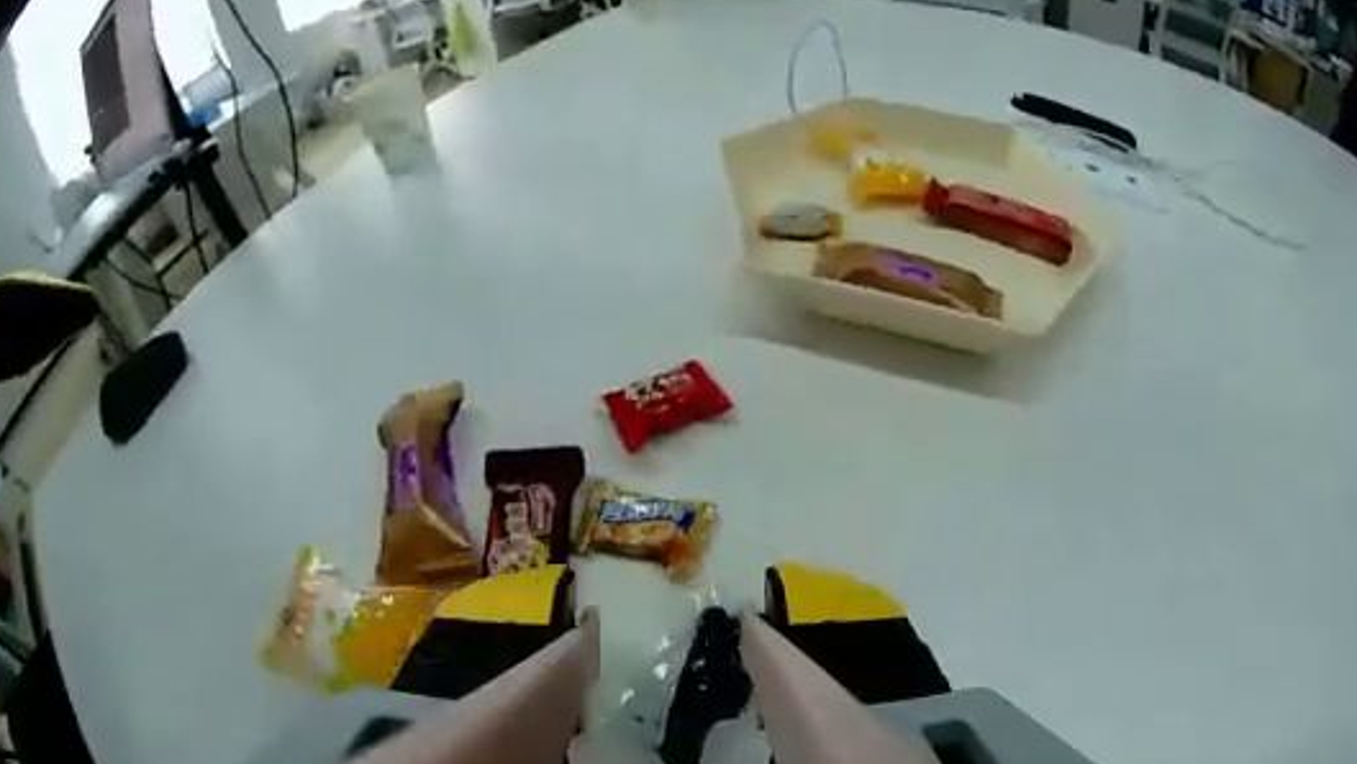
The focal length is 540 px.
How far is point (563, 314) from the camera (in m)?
0.251
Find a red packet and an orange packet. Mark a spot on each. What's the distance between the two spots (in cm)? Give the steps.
Red packet: pixel (665, 403), depth: about 18.7 cm
Orange packet: pixel (647, 524), depth: about 15.9 cm
Difference in the image plane: about 3.4 cm
Depth difference = 18.7 - 15.9 = 2.8 cm
Total distance = sqrt(difference in the image plane^2 + depth difference^2) = sqrt(3.4^2 + 2.8^2) = 4.4 cm
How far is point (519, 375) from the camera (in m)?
0.225
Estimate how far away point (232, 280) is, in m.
0.352
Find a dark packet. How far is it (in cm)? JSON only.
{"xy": [529, 503], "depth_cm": 16.4}
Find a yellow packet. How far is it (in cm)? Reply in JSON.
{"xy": [339, 626], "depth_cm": 12.5}
